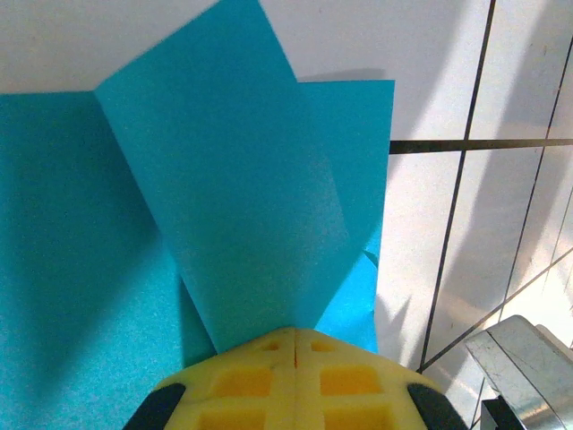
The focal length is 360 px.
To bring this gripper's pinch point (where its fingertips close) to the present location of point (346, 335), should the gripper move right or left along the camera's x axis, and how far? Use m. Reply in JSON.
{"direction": "right", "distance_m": 0.017}

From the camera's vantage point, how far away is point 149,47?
5.4cm

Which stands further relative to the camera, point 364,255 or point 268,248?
point 364,255

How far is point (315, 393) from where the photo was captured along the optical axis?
62 millimetres

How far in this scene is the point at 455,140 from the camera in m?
0.125

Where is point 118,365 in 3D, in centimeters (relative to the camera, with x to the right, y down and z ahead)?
(-3.1, 2.7, 6.5)

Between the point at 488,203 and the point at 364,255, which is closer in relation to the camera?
the point at 364,255

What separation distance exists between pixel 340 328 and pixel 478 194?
0.091 m

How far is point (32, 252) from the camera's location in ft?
0.168

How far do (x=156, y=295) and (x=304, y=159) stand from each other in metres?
0.042

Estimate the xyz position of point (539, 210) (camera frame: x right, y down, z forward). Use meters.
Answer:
(0.161, -0.004, 0.221)

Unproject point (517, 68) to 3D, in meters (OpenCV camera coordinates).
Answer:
(0.095, -0.061, 0.143)

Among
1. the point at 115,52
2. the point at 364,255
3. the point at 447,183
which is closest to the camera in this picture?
the point at 115,52

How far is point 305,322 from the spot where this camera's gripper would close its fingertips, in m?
0.007

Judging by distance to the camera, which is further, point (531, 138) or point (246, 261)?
point (531, 138)

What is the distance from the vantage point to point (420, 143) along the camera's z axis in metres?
0.111

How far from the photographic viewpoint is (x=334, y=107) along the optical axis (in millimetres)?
81

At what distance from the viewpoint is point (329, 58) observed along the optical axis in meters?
0.078

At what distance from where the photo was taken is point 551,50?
0.534 ft

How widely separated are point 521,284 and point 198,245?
0.252 m

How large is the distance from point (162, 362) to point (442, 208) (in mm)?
109

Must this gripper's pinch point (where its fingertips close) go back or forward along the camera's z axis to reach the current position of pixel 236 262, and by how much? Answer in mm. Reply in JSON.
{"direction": "back", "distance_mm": 20}

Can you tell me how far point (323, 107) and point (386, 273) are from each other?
0.064 metres

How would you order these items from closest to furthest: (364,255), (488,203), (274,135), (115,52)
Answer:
(115,52)
(274,135)
(364,255)
(488,203)

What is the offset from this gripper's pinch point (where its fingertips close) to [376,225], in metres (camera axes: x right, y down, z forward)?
(0.025, -0.032, 0.009)

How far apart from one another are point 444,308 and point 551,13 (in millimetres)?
136

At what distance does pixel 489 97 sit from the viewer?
13.4 cm
